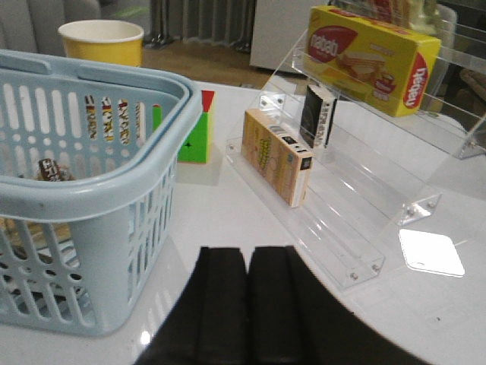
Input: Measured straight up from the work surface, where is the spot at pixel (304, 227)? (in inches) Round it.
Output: It's 0 inches up.
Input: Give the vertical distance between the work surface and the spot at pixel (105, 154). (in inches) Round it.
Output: Its height is 4 inches.
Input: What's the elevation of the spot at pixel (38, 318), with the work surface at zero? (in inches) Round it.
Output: Its height is 1 inch.
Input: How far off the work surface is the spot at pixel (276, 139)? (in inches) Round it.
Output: Its height is 3 inches.
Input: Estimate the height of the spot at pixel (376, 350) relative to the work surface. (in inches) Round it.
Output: It's 10 inches up.
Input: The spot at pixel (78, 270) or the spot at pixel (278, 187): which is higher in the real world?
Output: It's the spot at pixel (78, 270).
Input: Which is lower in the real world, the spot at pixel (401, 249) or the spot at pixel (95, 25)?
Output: It's the spot at pixel (401, 249).
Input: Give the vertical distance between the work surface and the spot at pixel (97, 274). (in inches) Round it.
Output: It's 4 inches up.
